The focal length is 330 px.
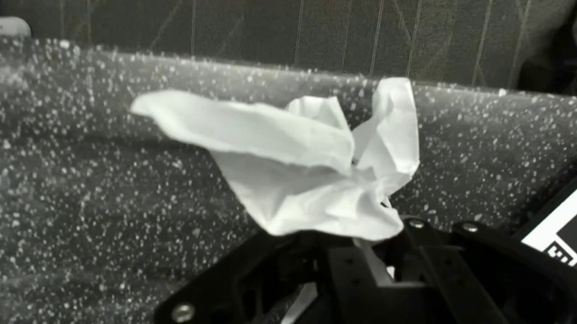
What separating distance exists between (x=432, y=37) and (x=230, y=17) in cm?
57.9

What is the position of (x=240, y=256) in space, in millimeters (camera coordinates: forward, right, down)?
(106, -16, 30)

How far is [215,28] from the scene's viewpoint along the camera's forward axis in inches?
37.40

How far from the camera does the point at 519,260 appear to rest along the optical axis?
0.104 meters

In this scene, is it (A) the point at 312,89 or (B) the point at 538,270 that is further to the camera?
(A) the point at 312,89

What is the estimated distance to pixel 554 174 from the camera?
17.1 centimetres

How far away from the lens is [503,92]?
0.537 feet

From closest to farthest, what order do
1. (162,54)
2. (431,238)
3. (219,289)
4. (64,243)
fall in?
(219,289)
(431,238)
(162,54)
(64,243)

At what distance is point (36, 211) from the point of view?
7.11 inches

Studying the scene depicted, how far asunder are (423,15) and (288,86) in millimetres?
935

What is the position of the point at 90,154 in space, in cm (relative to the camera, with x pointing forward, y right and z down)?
(17.3, -10.5, -0.5)

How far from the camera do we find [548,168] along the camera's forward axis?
17.1cm

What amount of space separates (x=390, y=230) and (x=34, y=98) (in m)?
0.182

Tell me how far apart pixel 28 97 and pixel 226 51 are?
84.8 centimetres

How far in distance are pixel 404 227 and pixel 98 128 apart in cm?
15.6

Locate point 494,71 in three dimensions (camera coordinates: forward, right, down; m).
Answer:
(0.957, 0.591, -0.269)

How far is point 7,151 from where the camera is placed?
17.4cm

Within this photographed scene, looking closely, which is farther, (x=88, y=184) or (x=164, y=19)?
(x=164, y=19)

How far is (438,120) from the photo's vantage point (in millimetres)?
167

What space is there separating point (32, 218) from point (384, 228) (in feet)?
0.609

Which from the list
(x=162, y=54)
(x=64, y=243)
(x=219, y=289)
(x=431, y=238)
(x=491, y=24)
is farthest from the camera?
(x=491, y=24)

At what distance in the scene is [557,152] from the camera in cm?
16.9

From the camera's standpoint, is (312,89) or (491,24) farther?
(491,24)
